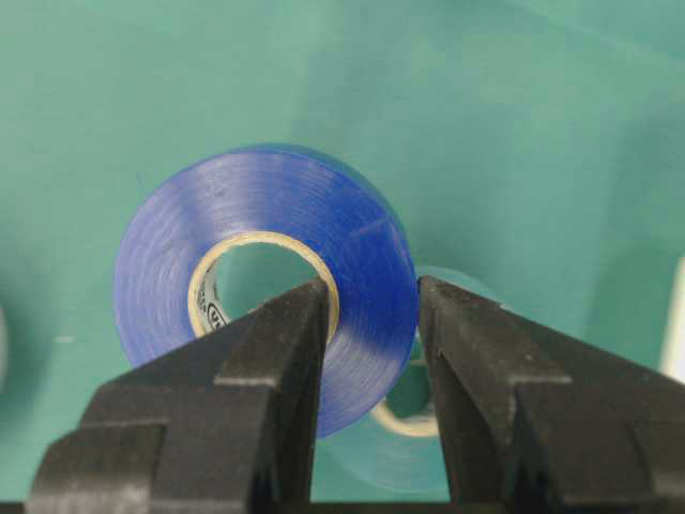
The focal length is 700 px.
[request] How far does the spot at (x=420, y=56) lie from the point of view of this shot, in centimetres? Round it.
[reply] It's 24 centimetres away.
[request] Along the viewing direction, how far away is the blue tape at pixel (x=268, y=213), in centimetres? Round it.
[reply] 14 centimetres from the camera.
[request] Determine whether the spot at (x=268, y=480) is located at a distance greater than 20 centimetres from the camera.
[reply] no
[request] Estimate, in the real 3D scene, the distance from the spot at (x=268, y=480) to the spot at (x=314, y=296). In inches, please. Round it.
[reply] Roughly 2 inches.
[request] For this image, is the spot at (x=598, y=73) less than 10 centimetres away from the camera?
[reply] no
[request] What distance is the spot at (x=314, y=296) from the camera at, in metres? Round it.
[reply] The camera is 0.13 metres from the spot at (x=314, y=296).
